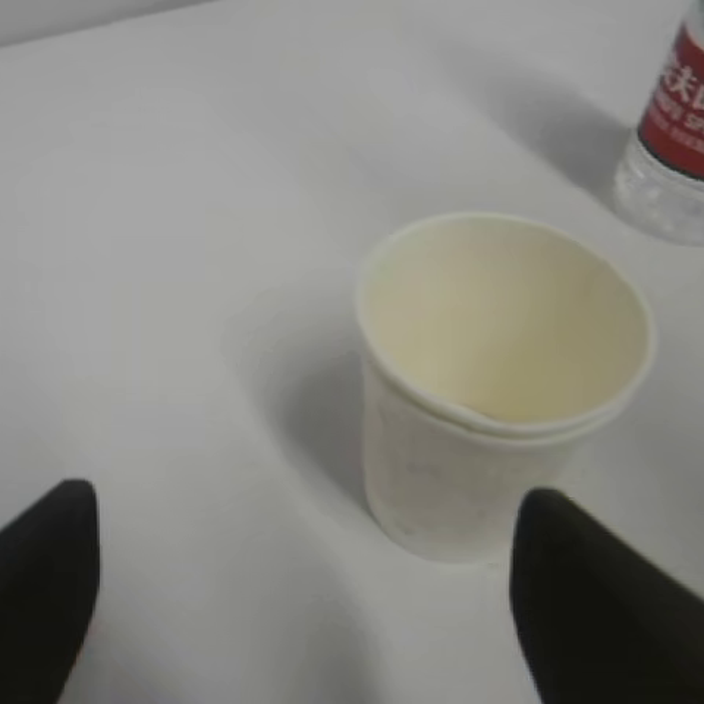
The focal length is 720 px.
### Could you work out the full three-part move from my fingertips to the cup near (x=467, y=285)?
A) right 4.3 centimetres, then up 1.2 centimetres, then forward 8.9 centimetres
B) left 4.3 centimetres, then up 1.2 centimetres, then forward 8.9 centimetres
A)

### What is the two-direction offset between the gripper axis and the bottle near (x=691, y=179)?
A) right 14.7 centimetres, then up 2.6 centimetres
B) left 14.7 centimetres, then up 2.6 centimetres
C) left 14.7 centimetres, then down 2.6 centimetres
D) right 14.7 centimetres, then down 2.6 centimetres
A)

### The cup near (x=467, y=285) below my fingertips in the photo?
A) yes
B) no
B)

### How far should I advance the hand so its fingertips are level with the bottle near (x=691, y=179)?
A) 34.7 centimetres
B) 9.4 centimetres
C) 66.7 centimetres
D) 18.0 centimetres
D)

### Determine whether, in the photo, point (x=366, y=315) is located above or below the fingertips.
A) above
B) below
A)

